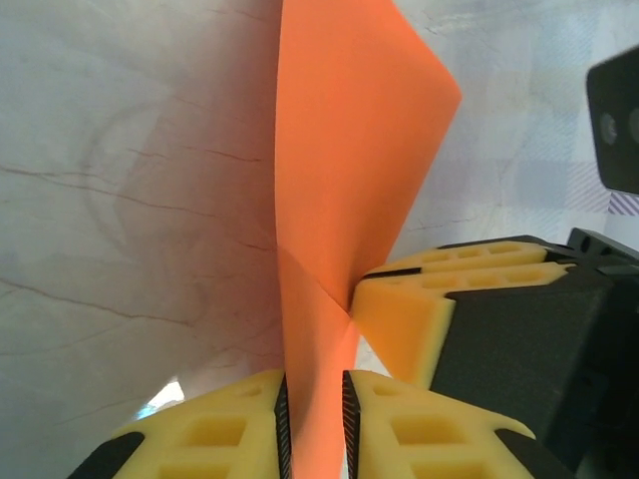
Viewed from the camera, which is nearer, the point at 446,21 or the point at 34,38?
the point at 34,38

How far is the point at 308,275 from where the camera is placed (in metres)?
0.119

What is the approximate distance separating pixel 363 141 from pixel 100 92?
0.081 m

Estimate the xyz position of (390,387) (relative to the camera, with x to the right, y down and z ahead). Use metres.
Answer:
(0.014, 0.030, 0.079)

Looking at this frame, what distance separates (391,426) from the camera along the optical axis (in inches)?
2.57

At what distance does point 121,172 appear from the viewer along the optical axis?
7.9 centimetres

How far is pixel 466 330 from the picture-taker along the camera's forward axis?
0.344ft

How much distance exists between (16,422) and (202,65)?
8.1cm

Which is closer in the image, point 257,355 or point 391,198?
point 257,355

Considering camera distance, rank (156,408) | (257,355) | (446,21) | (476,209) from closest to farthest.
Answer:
(156,408)
(257,355)
(446,21)
(476,209)

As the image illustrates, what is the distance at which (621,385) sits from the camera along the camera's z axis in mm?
101

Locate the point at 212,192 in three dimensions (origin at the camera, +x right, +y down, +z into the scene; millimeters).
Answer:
(-26, -11, 95)

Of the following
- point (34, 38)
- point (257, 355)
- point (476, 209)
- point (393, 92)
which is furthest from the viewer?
point (476, 209)

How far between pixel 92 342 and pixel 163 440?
3.1cm

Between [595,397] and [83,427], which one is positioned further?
[595,397]

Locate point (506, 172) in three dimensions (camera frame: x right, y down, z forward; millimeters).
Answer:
(115, -41, 244)

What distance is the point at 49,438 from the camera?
0.076 meters

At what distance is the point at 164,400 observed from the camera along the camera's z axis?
0.093m

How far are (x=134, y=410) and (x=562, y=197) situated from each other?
394mm

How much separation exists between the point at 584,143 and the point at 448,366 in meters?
0.400

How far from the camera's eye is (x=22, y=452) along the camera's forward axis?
7.3 cm

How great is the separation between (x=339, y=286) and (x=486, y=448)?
0.077m

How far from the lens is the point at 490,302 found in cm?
10.2
